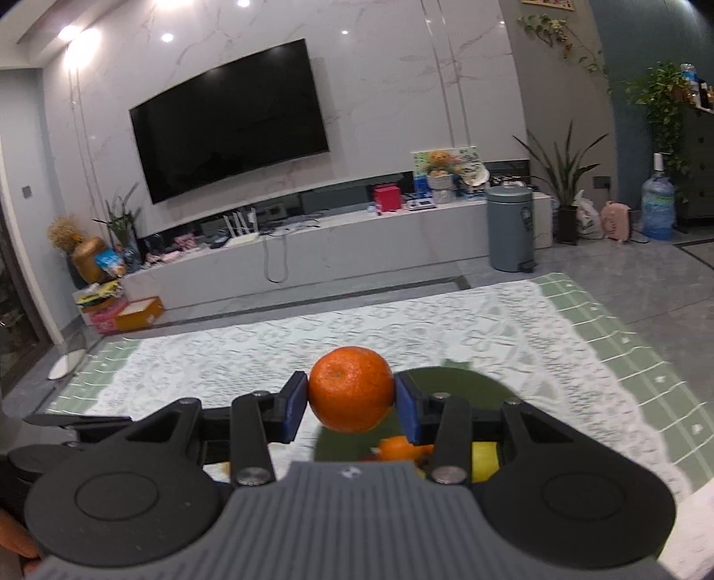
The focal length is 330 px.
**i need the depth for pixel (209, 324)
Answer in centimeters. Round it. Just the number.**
173

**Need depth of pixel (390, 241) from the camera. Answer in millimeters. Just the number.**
1777

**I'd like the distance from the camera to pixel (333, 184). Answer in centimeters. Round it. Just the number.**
193

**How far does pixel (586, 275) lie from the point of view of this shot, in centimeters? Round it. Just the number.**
137

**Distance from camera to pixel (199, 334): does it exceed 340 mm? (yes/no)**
Yes.

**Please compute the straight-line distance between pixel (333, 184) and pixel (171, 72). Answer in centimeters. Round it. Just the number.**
136

